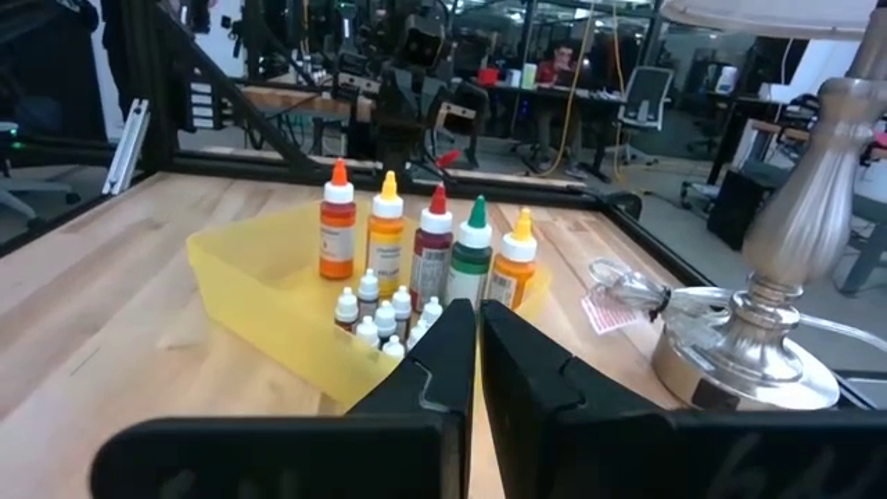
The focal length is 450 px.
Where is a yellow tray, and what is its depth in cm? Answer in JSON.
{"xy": [269, 298], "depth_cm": 30.9}
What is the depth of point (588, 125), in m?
4.265
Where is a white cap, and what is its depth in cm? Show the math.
Position in the image: (347, 305)
Opposite edges: (347, 287), (347, 322)
Size in the image = 322 - 287 = 35 px
Real size: about 2.7 cm
Distance from the camera = focal length * real size / size in the image = 450 * 2.7 / 35 = 34.7 cm
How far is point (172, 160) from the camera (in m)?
0.697
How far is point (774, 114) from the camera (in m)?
3.757
